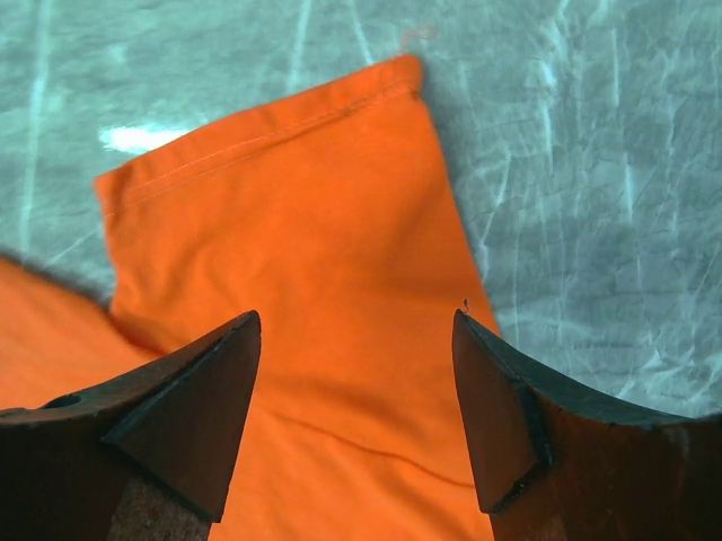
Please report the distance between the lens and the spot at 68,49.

19.1 cm.

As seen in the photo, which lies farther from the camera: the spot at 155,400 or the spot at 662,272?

The spot at 662,272.

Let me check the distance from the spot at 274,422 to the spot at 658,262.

18.5 cm.

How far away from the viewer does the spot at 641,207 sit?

17.0 cm.

